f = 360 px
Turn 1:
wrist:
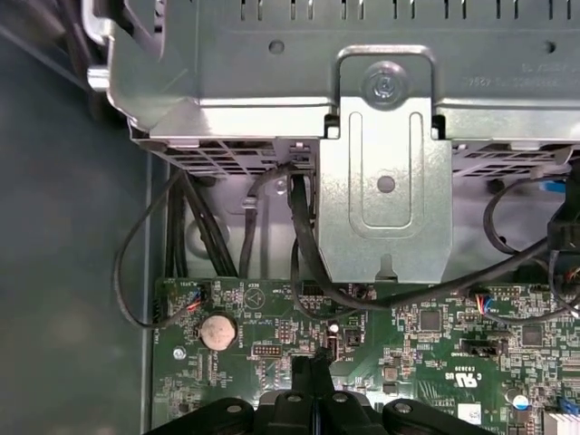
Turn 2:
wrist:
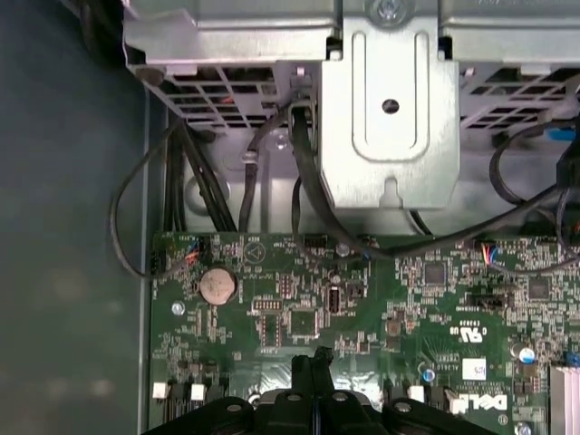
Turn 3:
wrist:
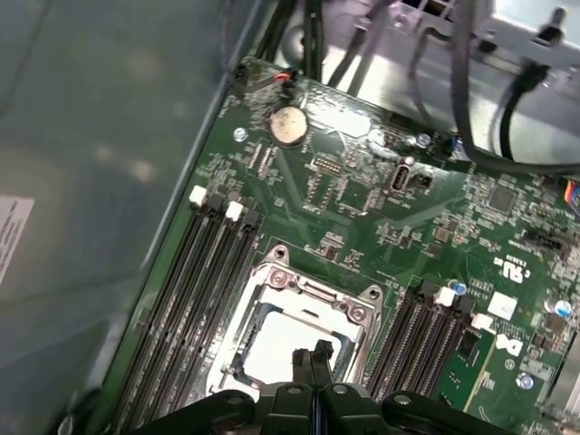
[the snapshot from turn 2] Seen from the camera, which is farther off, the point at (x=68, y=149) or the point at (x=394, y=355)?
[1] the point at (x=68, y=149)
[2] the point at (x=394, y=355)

[2]

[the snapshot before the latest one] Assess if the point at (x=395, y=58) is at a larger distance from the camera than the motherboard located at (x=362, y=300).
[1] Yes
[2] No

[2]

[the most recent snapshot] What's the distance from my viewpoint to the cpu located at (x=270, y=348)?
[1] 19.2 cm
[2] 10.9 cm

[1]

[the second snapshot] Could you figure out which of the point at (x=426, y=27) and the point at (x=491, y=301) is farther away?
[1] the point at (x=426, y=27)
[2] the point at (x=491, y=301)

[2]

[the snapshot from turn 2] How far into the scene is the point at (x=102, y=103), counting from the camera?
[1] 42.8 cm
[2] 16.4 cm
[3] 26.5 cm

[2]

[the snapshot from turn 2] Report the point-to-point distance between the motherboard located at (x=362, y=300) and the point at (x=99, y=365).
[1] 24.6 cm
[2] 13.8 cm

[2]

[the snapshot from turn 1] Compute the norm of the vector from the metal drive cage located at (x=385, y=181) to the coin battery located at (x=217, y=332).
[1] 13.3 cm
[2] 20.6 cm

[1]

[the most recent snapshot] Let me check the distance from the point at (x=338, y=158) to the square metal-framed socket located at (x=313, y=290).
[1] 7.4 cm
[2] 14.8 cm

[1]

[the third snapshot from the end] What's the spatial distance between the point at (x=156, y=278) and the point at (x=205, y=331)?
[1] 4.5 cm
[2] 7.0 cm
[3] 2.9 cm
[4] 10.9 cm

[1]

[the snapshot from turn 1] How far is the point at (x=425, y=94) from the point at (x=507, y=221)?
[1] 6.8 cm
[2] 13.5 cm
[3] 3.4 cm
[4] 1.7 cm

[2]

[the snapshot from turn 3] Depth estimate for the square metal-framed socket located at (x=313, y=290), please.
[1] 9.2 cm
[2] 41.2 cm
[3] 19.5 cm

[3]

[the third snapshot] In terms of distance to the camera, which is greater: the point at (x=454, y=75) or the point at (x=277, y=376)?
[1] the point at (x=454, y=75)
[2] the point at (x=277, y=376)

[2]

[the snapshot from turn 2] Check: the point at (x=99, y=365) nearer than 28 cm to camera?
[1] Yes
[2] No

[1]

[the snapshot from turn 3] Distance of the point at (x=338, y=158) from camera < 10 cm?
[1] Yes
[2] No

[2]

